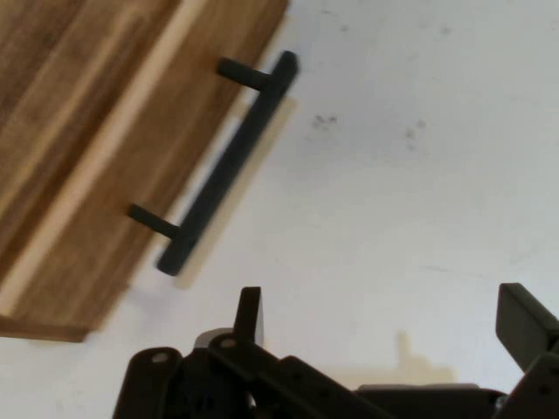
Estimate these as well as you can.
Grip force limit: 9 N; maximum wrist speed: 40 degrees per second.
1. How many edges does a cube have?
Twelve edges
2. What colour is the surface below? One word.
White
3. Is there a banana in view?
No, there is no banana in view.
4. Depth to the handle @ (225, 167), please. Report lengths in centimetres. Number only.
36.3
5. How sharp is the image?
The image is somewhat soft and slightly blurry.
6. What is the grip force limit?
9 N
